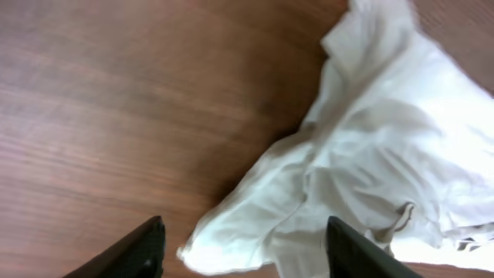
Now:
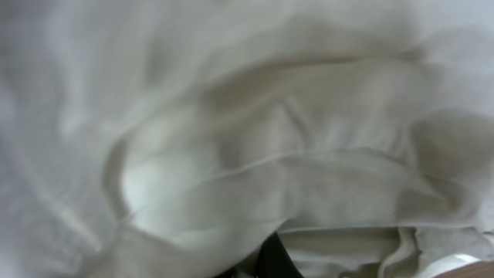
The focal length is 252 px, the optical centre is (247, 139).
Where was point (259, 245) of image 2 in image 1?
on the gripper
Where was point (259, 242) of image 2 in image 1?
on the gripper
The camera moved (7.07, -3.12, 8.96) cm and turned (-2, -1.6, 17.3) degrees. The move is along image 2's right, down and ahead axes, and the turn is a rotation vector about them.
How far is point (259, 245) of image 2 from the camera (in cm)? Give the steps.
Match in image 1: it moves with the camera, so can't triangulate
Estimated depth ≈ 7.0 cm
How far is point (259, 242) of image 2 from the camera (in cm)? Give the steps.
Match in image 1: it moves with the camera, so can't triangulate
Estimated depth ≈ 7.2 cm
